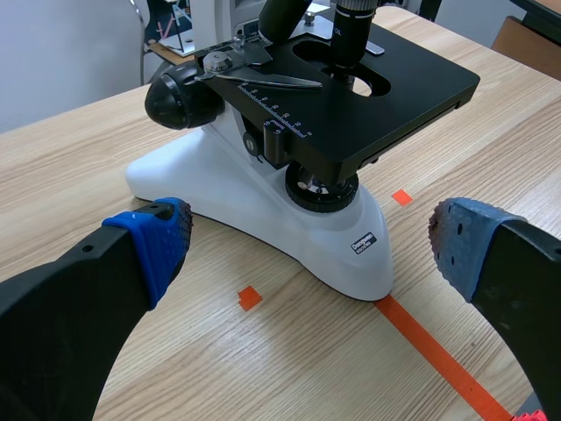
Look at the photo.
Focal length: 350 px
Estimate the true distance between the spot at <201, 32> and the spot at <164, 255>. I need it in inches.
Roughly 9.4 inches.
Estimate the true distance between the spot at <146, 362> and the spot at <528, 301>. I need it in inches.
Roughly 11.3 inches.
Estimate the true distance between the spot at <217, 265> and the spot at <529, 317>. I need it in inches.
Roughly 11.4 inches.
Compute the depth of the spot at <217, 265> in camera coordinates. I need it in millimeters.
Roughly 344 millimeters.
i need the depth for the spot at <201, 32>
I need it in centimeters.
Roughly 27.9 centimeters.
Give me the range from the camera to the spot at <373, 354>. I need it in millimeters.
Roughly 296 millimeters.
